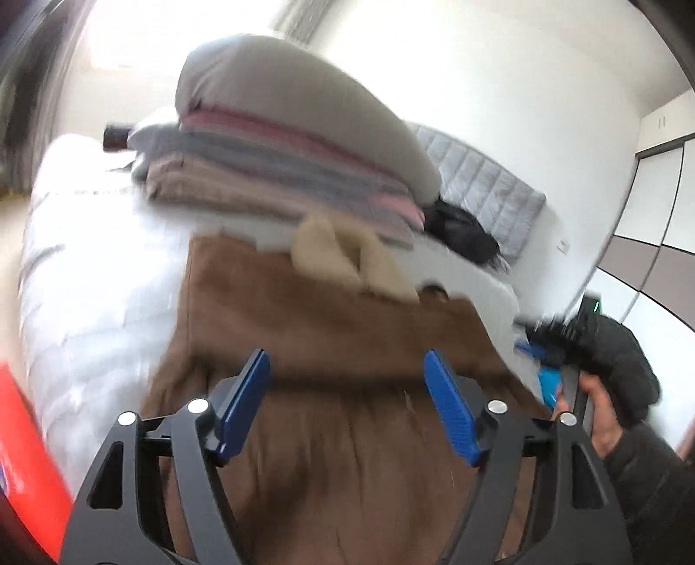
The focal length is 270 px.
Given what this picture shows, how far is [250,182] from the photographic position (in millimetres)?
561

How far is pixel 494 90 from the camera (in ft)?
4.670

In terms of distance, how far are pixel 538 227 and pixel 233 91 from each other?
2.062 meters

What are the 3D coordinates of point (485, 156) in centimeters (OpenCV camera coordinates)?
(103.5, -96.0, 163.8)

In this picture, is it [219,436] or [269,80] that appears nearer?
[219,436]

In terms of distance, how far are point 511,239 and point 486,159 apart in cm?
63.0

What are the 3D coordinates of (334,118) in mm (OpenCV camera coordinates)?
(-30, -400, 555)

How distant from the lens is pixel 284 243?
51.2 centimetres

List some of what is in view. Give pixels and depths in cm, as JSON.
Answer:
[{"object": "grey padded headboard", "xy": [487, 187], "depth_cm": 169.7}]

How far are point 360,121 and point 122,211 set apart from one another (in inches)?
22.68

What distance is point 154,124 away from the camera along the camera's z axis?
42.5 centimetres

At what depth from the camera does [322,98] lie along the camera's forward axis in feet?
1.644

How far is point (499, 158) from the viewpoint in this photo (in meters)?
1.601

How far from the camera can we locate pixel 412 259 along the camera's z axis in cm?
78.9

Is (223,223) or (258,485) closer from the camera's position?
(258,485)

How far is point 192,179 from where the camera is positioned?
1.562 feet

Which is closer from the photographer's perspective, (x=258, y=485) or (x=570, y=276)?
(x=258, y=485)

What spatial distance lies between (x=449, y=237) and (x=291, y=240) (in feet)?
3.444
